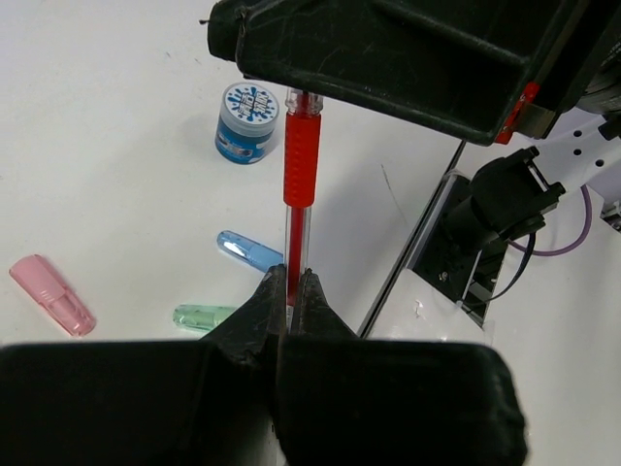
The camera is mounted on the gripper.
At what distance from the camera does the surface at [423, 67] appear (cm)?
The surface at [423, 67] sits about 10.3 cm away.
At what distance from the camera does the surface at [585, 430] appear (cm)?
The surface at [585, 430] sits about 45.7 cm away.
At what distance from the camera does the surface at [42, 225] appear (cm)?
The surface at [42, 225] sits about 35.5 cm away.
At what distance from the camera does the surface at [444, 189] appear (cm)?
The surface at [444, 189] sits about 54.0 cm away.
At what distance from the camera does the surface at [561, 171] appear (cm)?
The surface at [561, 171] sits about 37.7 cm away.
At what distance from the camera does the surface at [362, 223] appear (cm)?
The surface at [362, 223] sits about 48.2 cm away.
